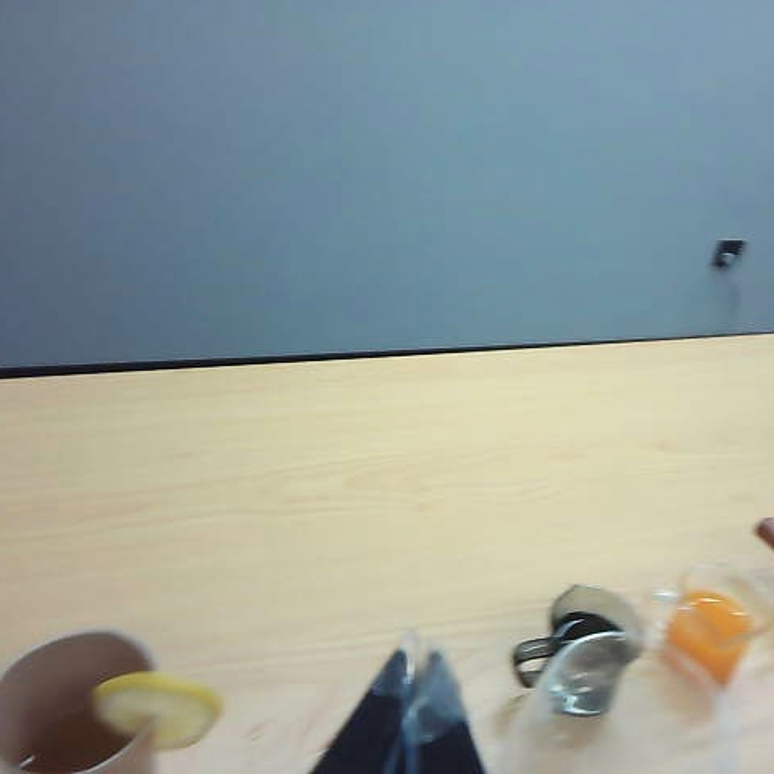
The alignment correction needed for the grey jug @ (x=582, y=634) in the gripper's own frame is 7 centimeters right and 27 centimeters down.
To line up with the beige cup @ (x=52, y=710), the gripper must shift left.
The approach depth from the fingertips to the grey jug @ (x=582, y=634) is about 26 centimeters.
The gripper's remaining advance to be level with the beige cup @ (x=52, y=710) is 17 centimeters.
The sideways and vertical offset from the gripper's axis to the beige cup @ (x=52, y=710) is 21 centimeters left and 23 centimeters down.
